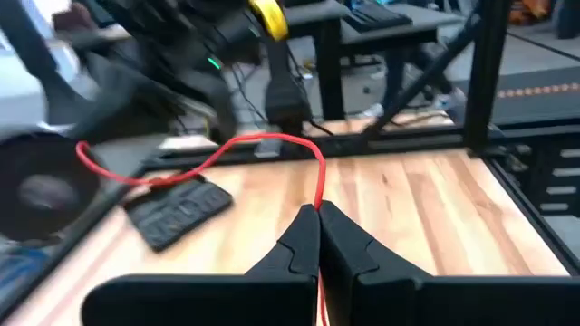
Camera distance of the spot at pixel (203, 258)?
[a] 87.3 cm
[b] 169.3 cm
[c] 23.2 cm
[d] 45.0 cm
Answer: d
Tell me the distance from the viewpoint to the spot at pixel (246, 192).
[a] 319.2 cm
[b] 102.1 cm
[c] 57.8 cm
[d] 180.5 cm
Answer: c
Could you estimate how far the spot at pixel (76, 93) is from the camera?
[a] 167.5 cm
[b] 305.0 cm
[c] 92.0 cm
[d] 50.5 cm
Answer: a
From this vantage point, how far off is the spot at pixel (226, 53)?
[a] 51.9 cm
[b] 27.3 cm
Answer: b
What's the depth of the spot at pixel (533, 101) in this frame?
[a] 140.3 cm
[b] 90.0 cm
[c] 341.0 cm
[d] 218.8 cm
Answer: d
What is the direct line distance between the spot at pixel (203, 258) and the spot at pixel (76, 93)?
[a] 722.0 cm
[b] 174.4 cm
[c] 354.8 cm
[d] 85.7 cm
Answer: b
